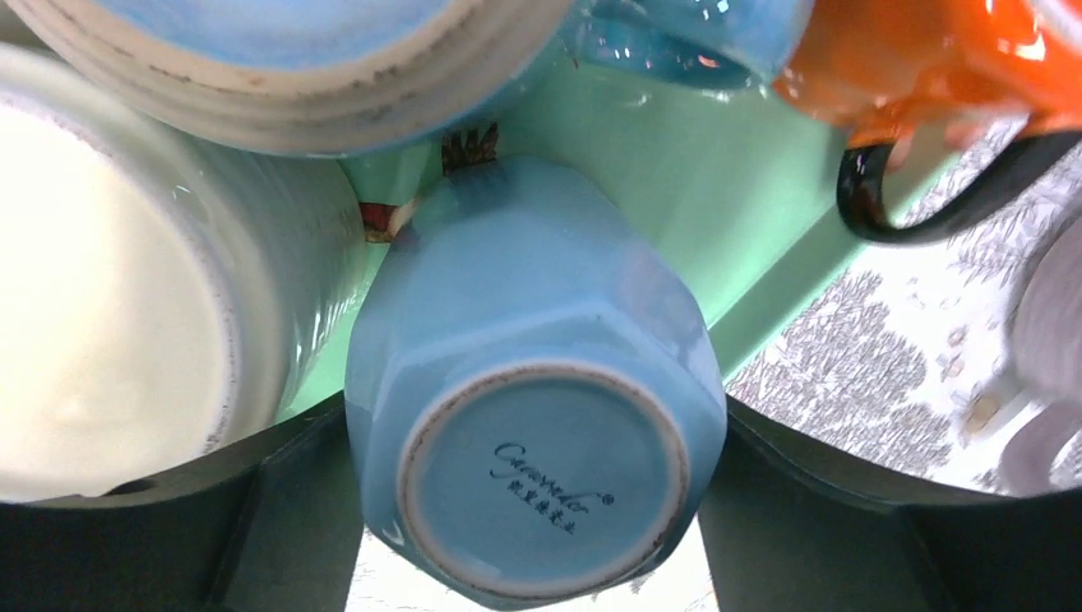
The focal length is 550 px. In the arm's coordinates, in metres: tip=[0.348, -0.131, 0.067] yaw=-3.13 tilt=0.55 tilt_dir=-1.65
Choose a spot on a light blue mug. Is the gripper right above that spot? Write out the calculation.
Light blue mug: pixel (291, 77)
Going straight down, the gripper lands at: (535, 380)
Error right in the picture ≈ -0.032 m
Error up in the picture ≈ 0.071 m
Picture right, in the arm's axes = (cos(yaw), sin(yaw)) = (cos(-3.13), sin(-3.13)) = (-1.000, -0.012)
Picture up, in the arm's axes = (-sin(yaw), cos(yaw)) = (0.012, -1.000)
Move = error right × picture right + error up × picture up = -0.032 × (-1.000, -0.012) + 0.071 × (0.012, -1.000) = (0.033, -0.071) m
Target = tip + move = (0.348, -0.131) + (0.033, -0.071) = (0.381, -0.202) m
Distance to move = √(0.033² + (-0.071)²) = 0.078 m
Lined up (within 0.02 m)? 0.078 ≥ 0.02, so no
